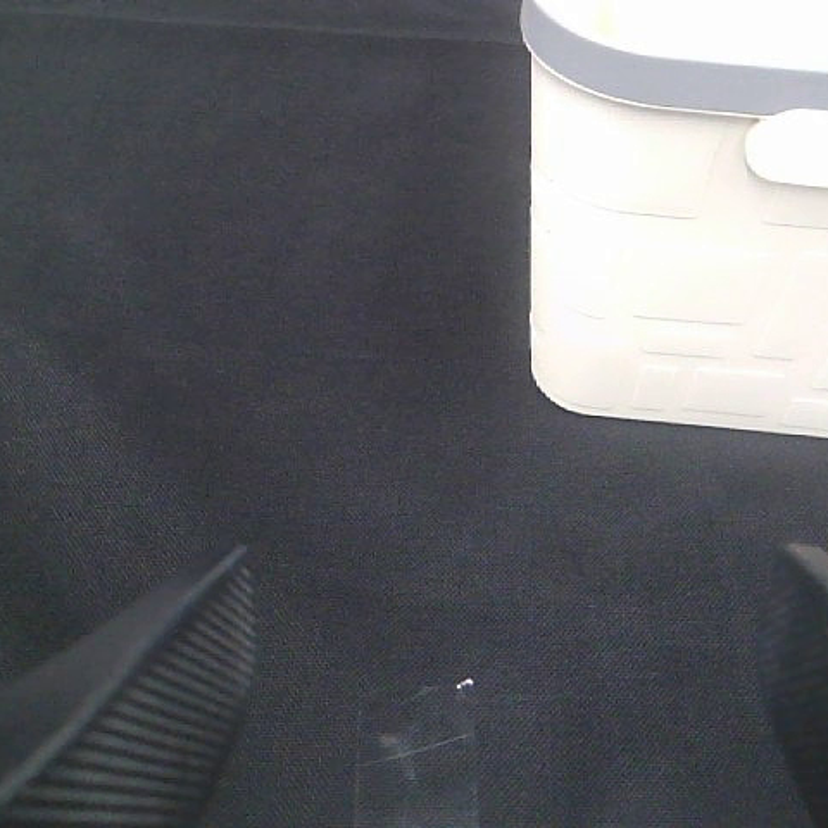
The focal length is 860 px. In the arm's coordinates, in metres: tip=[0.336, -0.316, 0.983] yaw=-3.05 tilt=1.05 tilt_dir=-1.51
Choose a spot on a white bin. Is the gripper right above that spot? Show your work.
White bin: pixel (797, 214)
Going straight down, the gripper lands: below the picture
Gap right in the picture ~ 0.116 m
Gap up in the picture ~ 0.200 m
Picture right, in the arm's axes = (cos(yaw), sin(yaw)) = (cos(-3.05), sin(-3.05)) = (-0.996, -0.091)
Picture up, in the arm's axes = (-sin(yaw), cos(yaw)) = (0.091, -0.996)
Move = gap right * picture right + gap up * picture up = 0.116 * (-0.996, -0.091) + 0.200 * (0.091, -0.996) = (-0.097, -0.210) m
Target = tip + move = (0.336, -0.316) + (-0.097, -0.210) = (0.239, -0.526) m
Length of the move = sqrt((-0.097)**2 + (-0.210)**2) = 0.231 m
Lined up (within 0.02 m)? 0.231 >= 0.02, so no
